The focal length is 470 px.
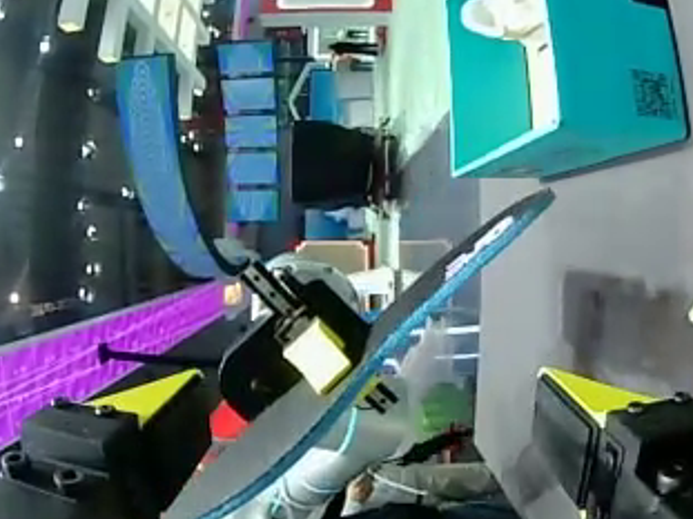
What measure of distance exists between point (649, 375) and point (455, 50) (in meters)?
0.55

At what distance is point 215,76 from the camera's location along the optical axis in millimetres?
7913

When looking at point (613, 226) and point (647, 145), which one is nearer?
point (647, 145)

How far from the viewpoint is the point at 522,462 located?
2.458 ft

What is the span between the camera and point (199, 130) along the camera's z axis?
25.991 feet

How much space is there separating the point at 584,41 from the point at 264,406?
37.2cm

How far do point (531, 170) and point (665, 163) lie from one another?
22.0cm

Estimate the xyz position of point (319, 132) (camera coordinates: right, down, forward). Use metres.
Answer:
(-0.437, -2.011, 7.302)

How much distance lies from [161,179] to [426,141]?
16.119ft

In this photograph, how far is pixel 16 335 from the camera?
5.85 metres

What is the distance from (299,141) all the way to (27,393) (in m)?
5.98

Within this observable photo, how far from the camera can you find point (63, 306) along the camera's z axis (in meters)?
6.90

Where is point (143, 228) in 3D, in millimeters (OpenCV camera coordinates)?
(-3838, -522, 8349)

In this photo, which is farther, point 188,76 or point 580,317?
point 188,76

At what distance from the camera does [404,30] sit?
237.37 inches

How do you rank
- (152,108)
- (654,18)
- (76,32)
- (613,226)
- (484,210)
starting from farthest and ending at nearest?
(152,108)
(76,32)
(484,210)
(613,226)
(654,18)

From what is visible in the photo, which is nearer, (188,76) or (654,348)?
(654,348)

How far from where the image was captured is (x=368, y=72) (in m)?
7.62

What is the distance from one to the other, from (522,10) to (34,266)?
762.6 centimetres

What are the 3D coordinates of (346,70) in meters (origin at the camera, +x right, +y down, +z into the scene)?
(-0.022, -3.224, 7.605)

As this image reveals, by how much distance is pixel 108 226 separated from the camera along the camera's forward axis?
7.83 meters

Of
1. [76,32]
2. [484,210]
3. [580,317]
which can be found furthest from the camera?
[76,32]

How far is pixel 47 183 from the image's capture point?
6267 mm
